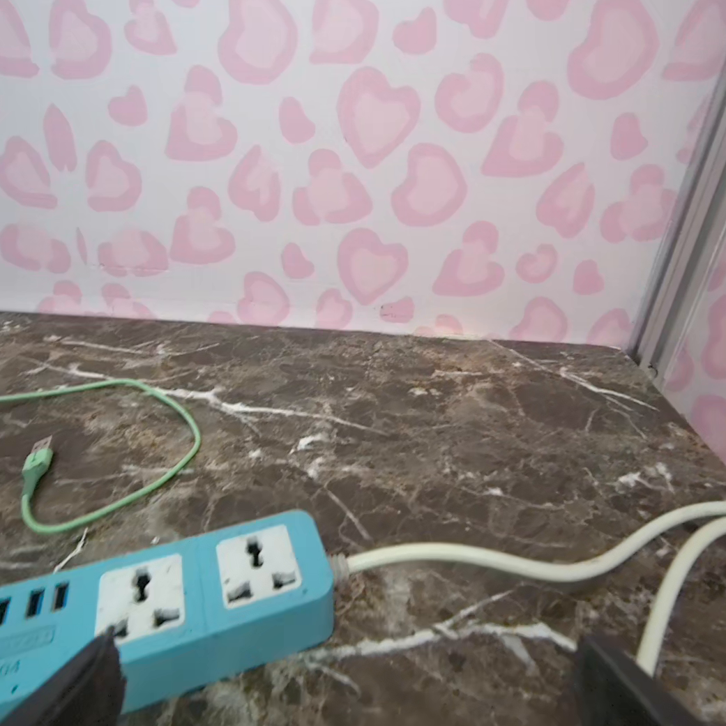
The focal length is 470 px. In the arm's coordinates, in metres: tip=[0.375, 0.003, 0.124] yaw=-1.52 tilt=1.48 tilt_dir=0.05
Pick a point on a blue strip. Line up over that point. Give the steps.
Blue strip: pixel (146, 627)
Spot straight below the gripper: below the picture
Gap right in the picture ≈ -0.079 m
Gap up in the picture ≈ 0.052 m
Picture right, in the arm's axes = (cos(yaw), sin(yaw)) = (cos(-1.52), sin(-1.52)) = (0.051, -0.999)
Picture up, in the arm's axes = (-sin(yaw), cos(yaw)) = (0.999, 0.051)
Move = gap right · picture right + gap up · picture up = -0.079 · (0.051, -0.999) + 0.052 · (0.999, 0.051) = (0.048, 0.082) m
Target = tip + move = (0.375, 0.003) + (0.048, 0.082) = (0.423, 0.085) m
Distance to move = √(0.048² + 0.082²) = 0.095 m
Already lined up (within 0.02 m)? 0.095 ≥ 0.02, so no
